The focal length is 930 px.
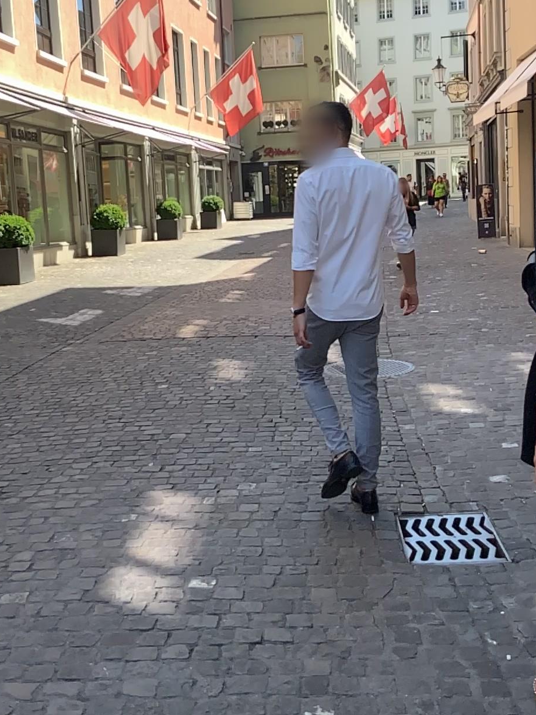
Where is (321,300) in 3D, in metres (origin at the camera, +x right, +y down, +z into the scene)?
(0.22, -0.23, 3.83)

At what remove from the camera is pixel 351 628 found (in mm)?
2983

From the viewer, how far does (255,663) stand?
2764 millimetres

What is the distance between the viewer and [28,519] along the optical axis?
4.09 metres

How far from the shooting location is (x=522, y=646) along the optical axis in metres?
2.85

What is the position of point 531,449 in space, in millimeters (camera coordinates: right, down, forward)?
(597, 208, 2130)

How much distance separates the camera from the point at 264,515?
405 cm

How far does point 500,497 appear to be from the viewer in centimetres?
422

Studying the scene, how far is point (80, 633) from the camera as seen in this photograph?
299cm

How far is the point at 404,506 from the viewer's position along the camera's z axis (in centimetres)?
414

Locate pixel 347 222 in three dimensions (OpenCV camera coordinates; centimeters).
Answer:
(33, -55, 378)

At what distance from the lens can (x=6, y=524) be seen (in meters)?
4.06
